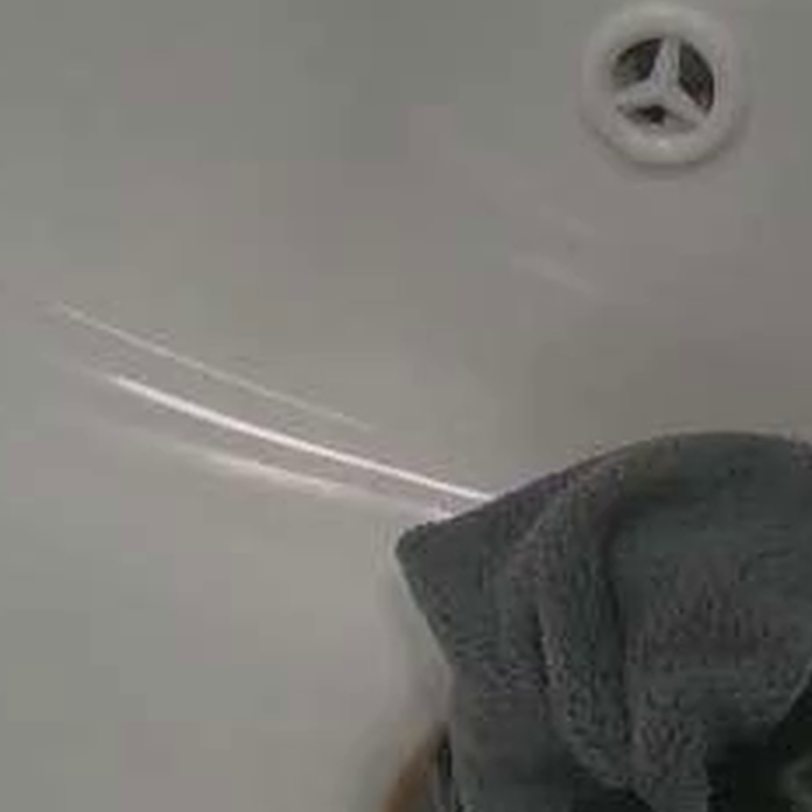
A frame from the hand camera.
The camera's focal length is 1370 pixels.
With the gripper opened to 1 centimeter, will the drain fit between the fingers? no
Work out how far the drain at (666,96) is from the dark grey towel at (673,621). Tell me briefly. Just about 9.5 centimeters.
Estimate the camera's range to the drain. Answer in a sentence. It's 23.1 centimeters away.
